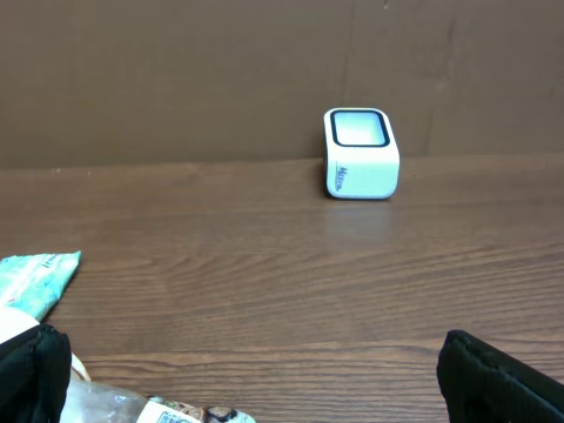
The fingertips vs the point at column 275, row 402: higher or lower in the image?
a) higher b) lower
a)
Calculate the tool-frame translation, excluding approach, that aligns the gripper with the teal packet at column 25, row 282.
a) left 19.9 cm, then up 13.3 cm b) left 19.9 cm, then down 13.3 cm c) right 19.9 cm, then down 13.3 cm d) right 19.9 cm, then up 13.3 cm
b)
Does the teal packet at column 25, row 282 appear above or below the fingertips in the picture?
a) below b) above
b)
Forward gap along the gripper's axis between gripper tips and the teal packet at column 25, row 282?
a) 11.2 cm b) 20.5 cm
b)
